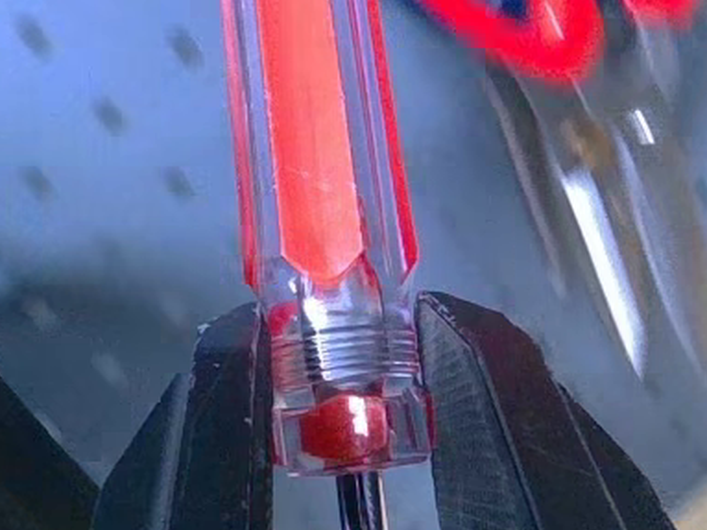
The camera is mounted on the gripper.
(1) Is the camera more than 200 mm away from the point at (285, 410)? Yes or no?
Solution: no
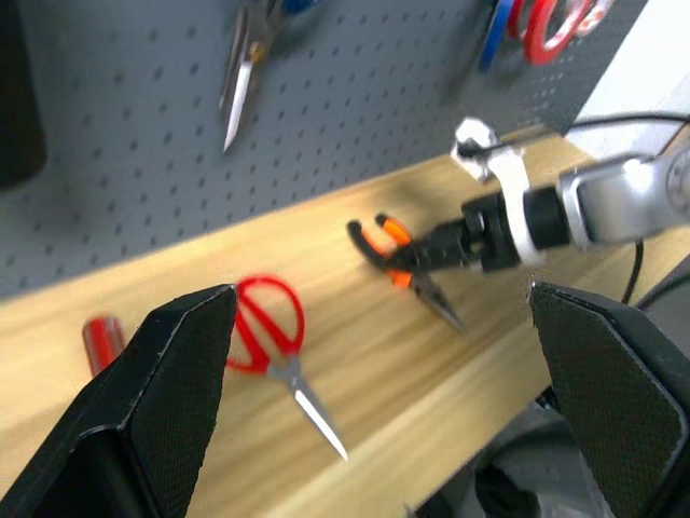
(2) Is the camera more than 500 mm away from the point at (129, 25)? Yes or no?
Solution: no
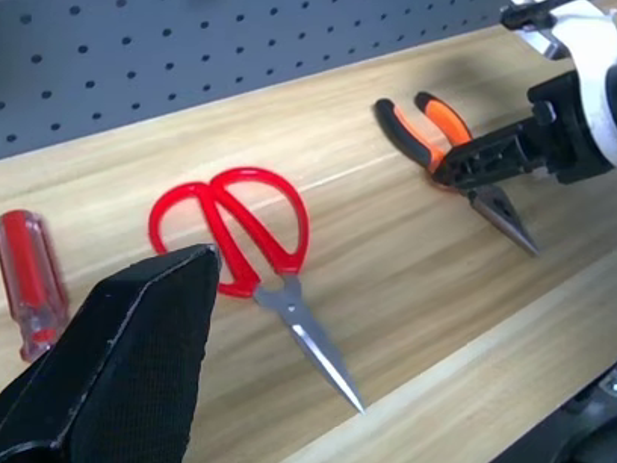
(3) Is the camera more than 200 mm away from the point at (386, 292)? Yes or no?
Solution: yes
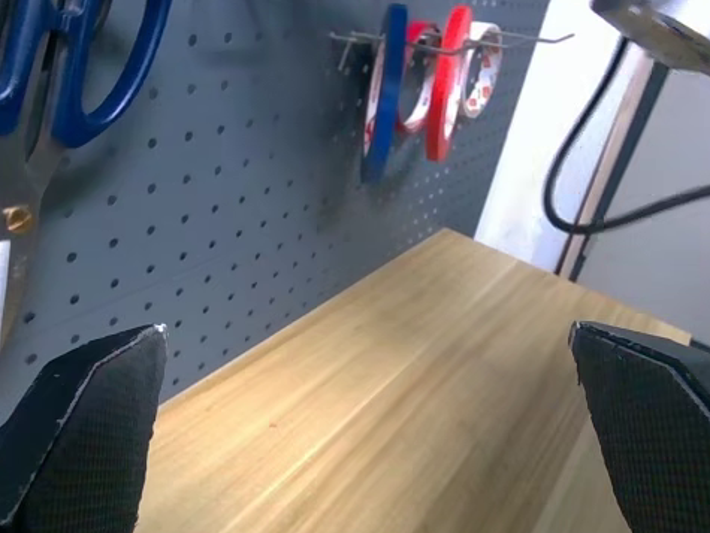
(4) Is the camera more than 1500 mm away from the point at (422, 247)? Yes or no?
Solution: no
